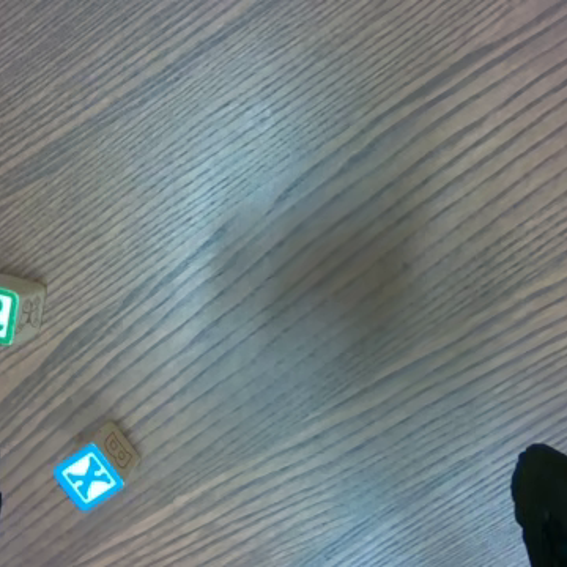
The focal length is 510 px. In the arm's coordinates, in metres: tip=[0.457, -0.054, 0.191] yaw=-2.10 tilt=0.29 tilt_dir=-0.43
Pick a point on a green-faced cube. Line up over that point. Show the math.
Green-faced cube: pixel (7, 298)
Where the gripper would land: (281, 295)
Offset right in the image ≈ -0.143 m
Offset up in the image ≈ 0.001 m
Image right, in the arm's axes = (cos(yaw), sin(yaw)) = (cos(-2.10), sin(-2.10)) = (-0.505, -0.863)
Image up, in the arm's axes = (-sin(yaw), cos(yaw)) = (0.863, -0.505)
Move = offset right × image right + offset up × image up = -0.143 × (-0.505, -0.863) + 0.001 × (0.863, -0.505) = (0.073, 0.123) m
New position = tip + move = (0.457, -0.054) + (0.073, 0.123) = (0.530, 0.069) m
Length of the move = √(0.073² + 0.123²) = 0.143 m
Lined up before the move (within 0.02 m)? 0.143 ≥ 0.02, so no
